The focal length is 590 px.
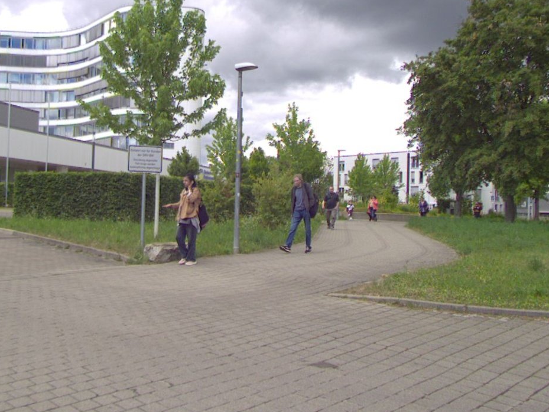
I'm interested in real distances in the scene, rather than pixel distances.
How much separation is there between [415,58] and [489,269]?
692 inches

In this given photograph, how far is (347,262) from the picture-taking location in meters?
11.3

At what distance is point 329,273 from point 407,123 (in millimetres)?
41234

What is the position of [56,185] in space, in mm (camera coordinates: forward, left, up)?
(19175, 7451, 644)

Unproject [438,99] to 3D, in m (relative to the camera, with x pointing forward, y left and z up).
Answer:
(27.64, -7.20, 4.63)

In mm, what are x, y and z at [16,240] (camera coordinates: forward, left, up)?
(13107, 6060, -803)

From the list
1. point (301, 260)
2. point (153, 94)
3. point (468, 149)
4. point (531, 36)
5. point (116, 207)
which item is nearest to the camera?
point (301, 260)

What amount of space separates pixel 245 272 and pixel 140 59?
22.1 feet

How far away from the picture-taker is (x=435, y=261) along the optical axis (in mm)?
11914

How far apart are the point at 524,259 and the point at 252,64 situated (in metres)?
6.50

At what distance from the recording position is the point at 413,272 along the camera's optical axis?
9.35 meters

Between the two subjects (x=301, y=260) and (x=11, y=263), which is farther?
(x=301, y=260)

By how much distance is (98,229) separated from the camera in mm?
14753

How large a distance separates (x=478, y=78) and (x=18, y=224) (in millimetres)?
19315

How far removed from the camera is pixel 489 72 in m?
24.3

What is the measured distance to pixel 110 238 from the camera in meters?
13.0

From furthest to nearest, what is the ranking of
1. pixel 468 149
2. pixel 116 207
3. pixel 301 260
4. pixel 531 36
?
pixel 468 149 > pixel 531 36 > pixel 116 207 > pixel 301 260

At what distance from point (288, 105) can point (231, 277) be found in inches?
1090

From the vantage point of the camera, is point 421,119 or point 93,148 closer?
point 421,119

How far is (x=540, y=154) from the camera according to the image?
92.9ft

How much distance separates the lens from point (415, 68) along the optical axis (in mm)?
26303

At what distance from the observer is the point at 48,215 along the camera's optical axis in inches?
752

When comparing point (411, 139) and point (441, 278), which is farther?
point (411, 139)
